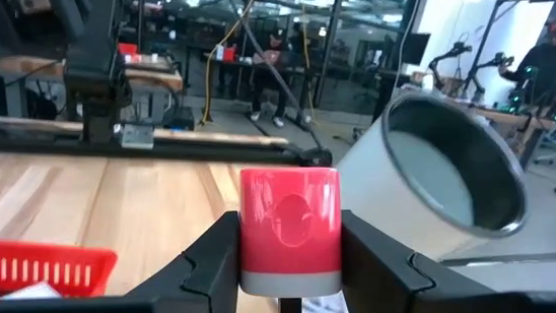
Does a push to the right in the image carry the pink-red block @ (x=289, y=245) toward or away from the pale cup?
Toward.
In a top-to-bottom list of what's in the photo, would the pink-red block @ (x=289, y=245) be placed after the pale cup?
Yes.
Suppose the image is mirrored top-to-bottom; is the pink-red block @ (x=289, y=245) then positioned higher in it than the pale cup?
Yes.
Is less or more of the pale cup found on the photo's right half than on its left half?
More.
When rendering a z-buffer whose values increase with distance from the camera, which has the smaller value, the pink-red block @ (x=289, y=245) or the pale cup?
The pink-red block.
